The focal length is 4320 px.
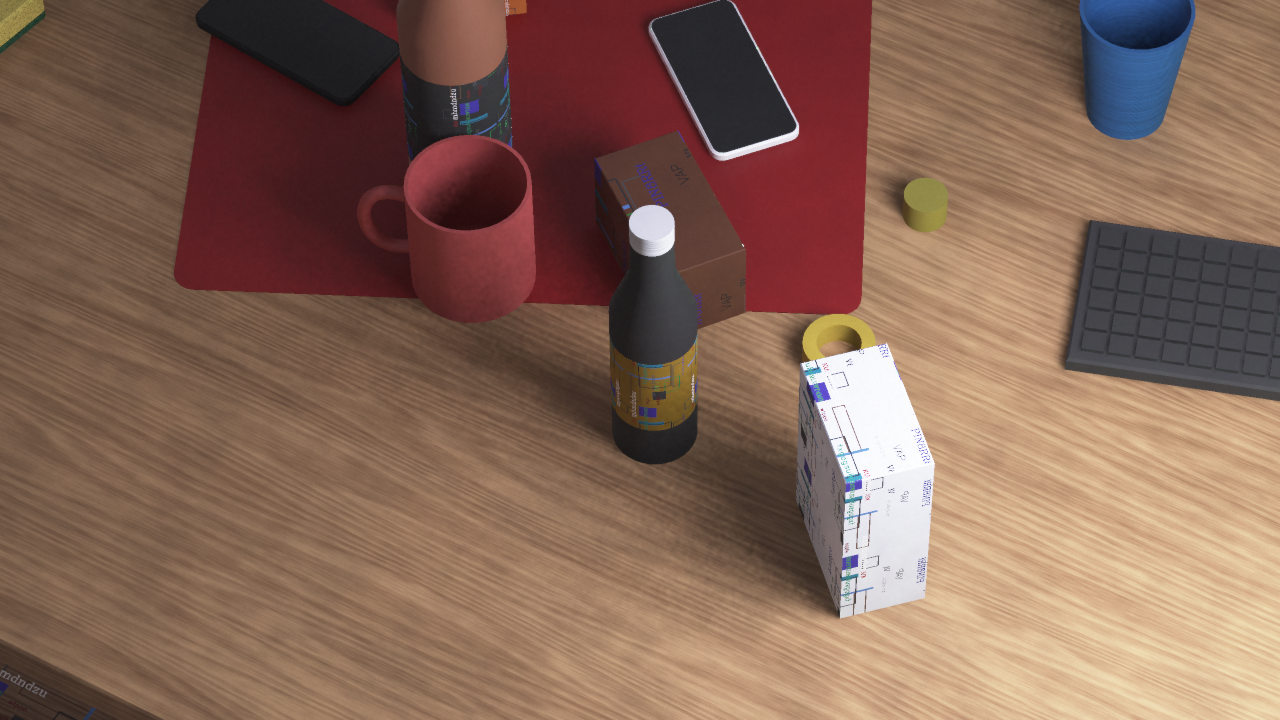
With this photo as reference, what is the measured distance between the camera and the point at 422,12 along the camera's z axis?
2985 mm

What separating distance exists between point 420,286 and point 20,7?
0.403 metres

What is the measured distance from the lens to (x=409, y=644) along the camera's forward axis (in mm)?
2921

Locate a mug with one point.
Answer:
[464, 227]

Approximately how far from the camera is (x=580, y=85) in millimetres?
3219

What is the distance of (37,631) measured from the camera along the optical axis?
9.616 ft

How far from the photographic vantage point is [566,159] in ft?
10.419

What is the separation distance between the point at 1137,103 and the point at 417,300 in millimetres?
542

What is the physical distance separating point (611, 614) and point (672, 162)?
1.139 feet

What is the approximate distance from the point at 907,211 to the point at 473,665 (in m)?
0.487

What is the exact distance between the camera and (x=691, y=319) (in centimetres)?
290.6

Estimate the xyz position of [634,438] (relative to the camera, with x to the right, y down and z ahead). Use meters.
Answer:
(-0.004, 0.054, 2.990)

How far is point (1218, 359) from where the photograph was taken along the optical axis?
9.964 feet

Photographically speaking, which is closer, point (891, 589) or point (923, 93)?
point (891, 589)

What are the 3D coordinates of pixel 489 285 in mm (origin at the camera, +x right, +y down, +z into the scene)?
(-106, -53, 3054)

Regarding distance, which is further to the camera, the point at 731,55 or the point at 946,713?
the point at 731,55

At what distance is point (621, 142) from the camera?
125.39 inches
